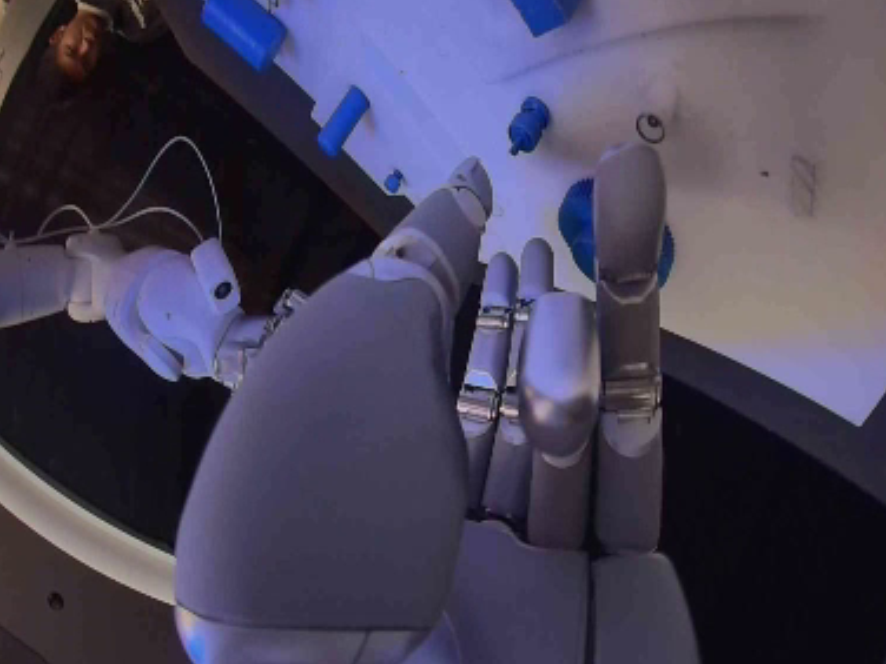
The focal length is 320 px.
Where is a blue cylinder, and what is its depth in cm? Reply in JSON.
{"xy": [354, 104], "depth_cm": 18.2}
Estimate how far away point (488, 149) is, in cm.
17.3
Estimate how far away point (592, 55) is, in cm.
8.2
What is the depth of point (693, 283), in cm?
13.4
